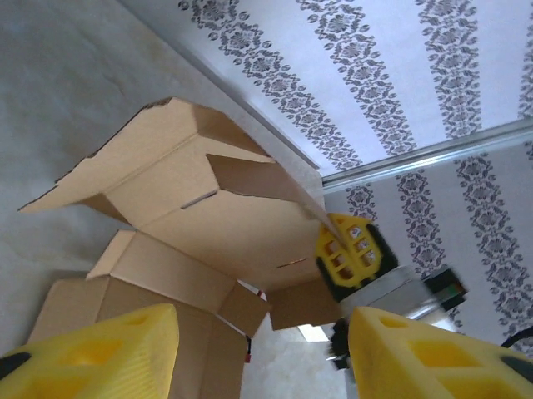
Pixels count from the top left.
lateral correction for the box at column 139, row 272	left
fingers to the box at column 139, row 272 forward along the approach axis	7in
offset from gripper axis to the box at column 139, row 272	4in left, 5in down
